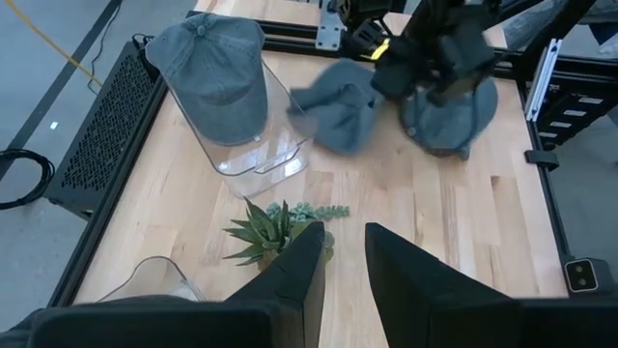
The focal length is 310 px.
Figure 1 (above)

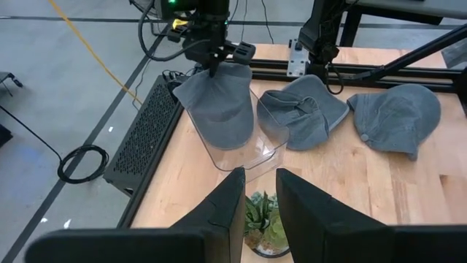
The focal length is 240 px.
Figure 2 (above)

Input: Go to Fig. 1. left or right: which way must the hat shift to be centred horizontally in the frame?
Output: Right
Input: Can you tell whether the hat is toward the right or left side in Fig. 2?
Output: Right
